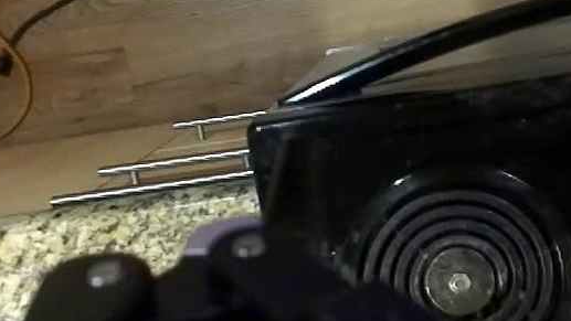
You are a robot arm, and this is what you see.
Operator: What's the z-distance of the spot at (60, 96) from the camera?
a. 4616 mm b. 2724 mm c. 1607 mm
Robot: c
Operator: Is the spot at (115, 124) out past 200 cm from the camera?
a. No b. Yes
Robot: a
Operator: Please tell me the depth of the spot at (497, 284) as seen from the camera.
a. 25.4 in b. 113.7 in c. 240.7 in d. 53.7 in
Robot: a
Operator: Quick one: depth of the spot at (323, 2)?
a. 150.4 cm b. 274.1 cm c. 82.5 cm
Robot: a
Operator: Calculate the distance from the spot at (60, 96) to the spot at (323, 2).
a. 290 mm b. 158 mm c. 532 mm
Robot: c
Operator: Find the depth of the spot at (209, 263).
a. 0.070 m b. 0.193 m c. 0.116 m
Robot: c
